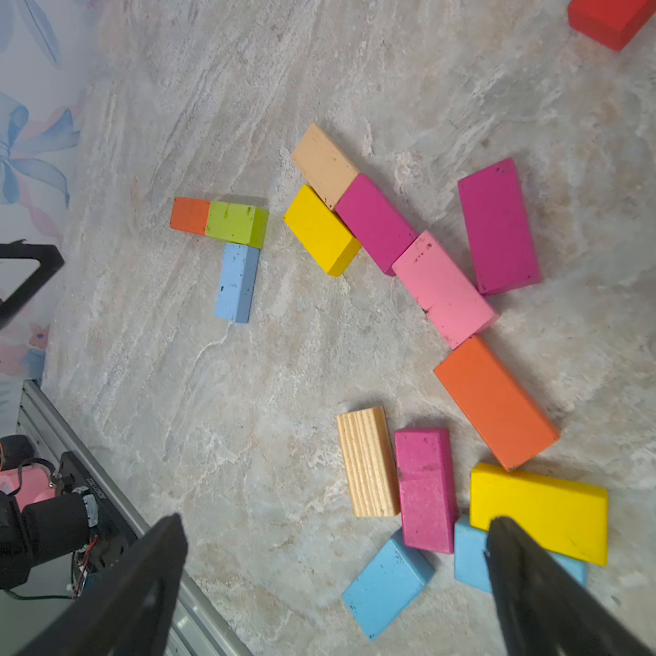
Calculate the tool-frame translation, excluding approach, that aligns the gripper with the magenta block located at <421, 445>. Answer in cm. 4.4 centimetres right; 6.1 centimetres down
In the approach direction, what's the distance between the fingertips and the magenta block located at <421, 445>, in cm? approx. 9.7 centimetres
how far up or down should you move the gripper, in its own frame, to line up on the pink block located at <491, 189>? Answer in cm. 6.2 centimetres up
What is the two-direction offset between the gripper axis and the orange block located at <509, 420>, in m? 0.082 metres right; 0.032 metres down
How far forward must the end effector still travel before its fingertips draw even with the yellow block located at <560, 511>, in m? approx. 0.055 metres
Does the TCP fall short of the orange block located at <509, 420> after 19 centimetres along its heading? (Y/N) N
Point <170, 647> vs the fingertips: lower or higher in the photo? lower
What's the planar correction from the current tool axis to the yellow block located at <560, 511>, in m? 0.100 metres right; 0.059 metres down
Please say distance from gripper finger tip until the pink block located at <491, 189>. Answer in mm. approx. 173 millimetres
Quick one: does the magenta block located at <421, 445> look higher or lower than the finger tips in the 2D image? higher
